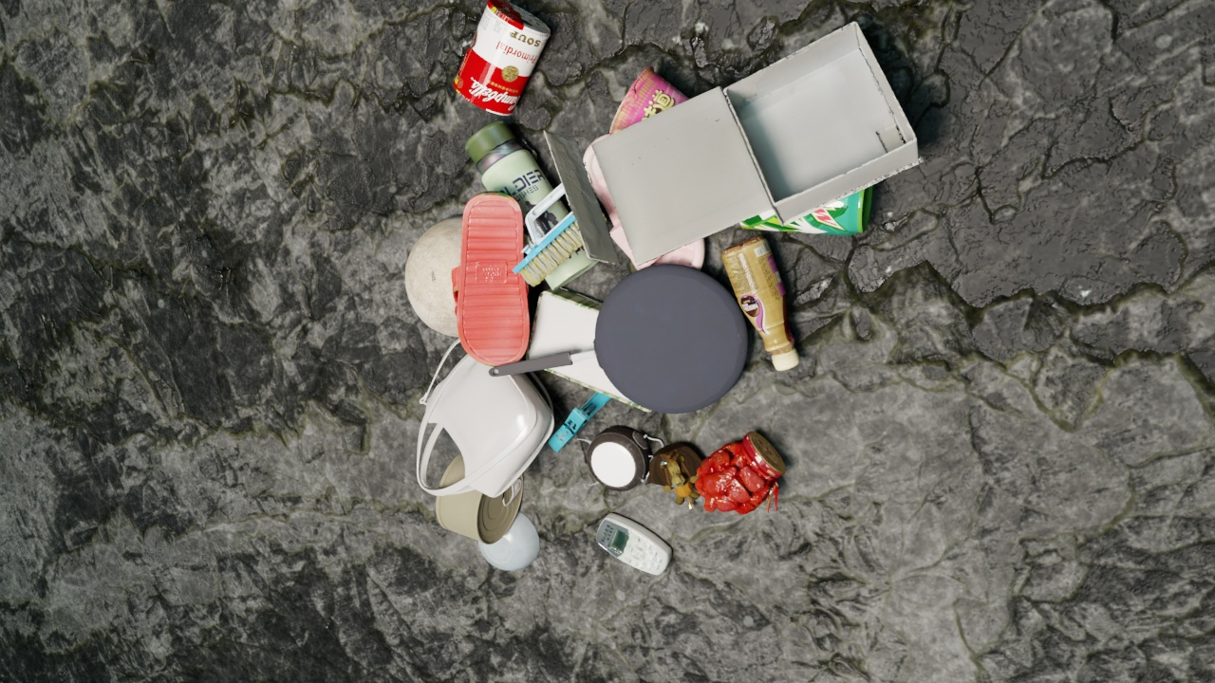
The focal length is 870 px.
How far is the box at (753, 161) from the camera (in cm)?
95.2
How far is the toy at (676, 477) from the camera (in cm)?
119.6
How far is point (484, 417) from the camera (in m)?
1.204
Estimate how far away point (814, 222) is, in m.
0.966
